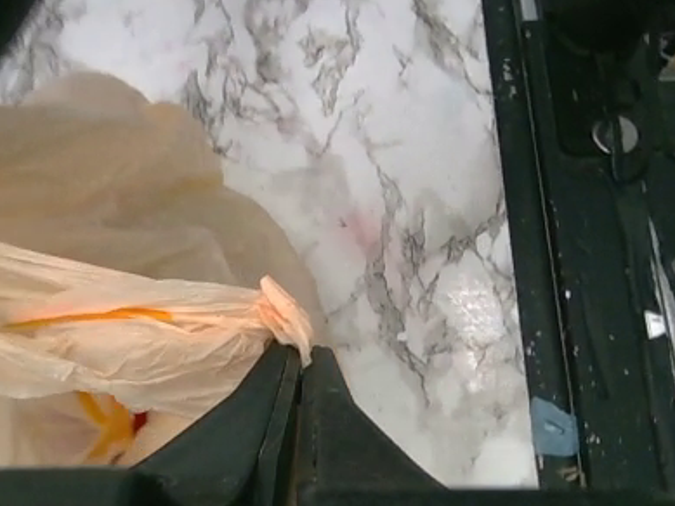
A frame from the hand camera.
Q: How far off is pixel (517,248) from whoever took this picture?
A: Close to 44.5 centimetres.
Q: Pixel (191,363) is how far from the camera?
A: Its depth is about 14.5 centimetres.
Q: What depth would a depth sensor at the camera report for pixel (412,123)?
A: Its depth is about 46.7 centimetres.
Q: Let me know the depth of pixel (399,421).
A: Pixel (399,421) sits about 39.6 centimetres away.
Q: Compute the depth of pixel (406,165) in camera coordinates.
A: 45.6 centimetres, roughly.
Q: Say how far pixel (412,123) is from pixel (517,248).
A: Approximately 11.0 centimetres.
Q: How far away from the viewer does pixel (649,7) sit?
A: Looks like 40.6 centimetres.
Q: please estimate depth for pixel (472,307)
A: Roughly 42.2 centimetres.
